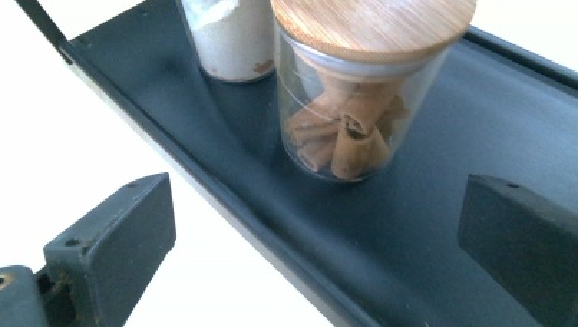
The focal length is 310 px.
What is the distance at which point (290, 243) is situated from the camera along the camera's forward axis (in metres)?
0.14

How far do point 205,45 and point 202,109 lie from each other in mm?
37

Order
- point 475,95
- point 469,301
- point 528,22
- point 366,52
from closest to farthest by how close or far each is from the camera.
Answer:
point 366,52 < point 469,301 < point 475,95 < point 528,22

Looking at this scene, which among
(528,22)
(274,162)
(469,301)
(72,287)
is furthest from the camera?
(528,22)

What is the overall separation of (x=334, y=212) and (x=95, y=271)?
0.11 m

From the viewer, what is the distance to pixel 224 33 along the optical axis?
16.6 centimetres

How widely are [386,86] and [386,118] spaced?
0.076 ft

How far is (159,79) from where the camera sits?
0.653 feet

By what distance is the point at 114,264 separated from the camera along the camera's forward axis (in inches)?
2.59

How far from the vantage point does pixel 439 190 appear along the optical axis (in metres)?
0.16

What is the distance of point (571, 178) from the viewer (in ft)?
0.54

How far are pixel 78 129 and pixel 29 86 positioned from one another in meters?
0.06

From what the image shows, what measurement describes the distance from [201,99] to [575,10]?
1.008 ft

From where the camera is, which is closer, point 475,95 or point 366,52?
point 366,52

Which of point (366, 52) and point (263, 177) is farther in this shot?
point (263, 177)

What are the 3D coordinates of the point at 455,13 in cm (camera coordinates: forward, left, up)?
(9.5, -5.1, 4.6)

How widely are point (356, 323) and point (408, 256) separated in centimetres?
3.9

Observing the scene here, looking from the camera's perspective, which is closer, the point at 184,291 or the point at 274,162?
the point at 184,291

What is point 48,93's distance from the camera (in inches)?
8.20

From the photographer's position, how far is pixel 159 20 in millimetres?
228

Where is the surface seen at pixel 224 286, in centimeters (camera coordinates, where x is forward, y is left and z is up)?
(14.4, 3.0, -5.7)

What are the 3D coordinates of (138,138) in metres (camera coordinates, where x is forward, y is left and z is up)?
(0.188, 0.091, 0.015)

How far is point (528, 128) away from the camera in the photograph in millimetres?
179
